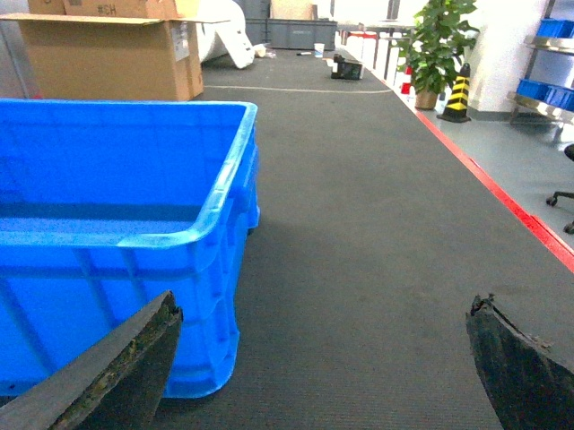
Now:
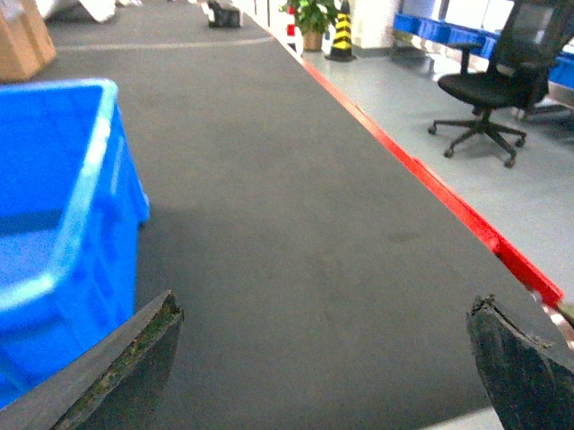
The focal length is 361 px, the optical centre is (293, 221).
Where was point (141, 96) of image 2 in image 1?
[264, 127]
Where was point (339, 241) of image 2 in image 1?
[438, 280]
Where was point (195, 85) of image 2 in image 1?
[313, 124]
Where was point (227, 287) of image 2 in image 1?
[319, 299]
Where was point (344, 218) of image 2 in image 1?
[446, 259]
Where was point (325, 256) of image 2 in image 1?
[421, 292]
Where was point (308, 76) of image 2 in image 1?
[421, 126]
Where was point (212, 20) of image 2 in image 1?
[335, 71]
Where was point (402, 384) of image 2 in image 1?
out of view
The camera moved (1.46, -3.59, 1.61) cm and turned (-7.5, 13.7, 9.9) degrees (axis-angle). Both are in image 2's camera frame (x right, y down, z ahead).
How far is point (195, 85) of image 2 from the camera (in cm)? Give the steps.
Same point in image 1: (313, 124)
Lens distortion: small
Corrected for the turn = (313, 124) rotated by (7.5, -13.7, -9.9) degrees = (202, 74)
Disparity in y = 74 − 85 = -11 px
Pixels from centre = 74 − 221 = -147 px
Depth = (focal length × move down − pixels from centre × move ahead) / disparity = (361 × (-3.59) − (-147) × 1.61) / (-11) = (-1295.99 − (-236.67)) / (-11) = -1059.32 / (-11) = 96.3 cm
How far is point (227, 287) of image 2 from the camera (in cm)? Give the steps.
Same point in image 1: (319, 299)
Lens distortion: small
Corrected for the turn = (319, 299) rotated by (7.5, -13.7, -9.9) degrees = (242, 253)
Disparity in y = 253 − 287 = -34 px
Pixels from centre = 253 − 221 = 32 px
Depth = (focal length × move down − pixels from centre × move ahead) / disparity = (361 × (-3.59) − 32 × 1.61) / (-34) = (-1295.99 − 51.52) / (-34) = -1347.51 / (-34) = 39.6 cm
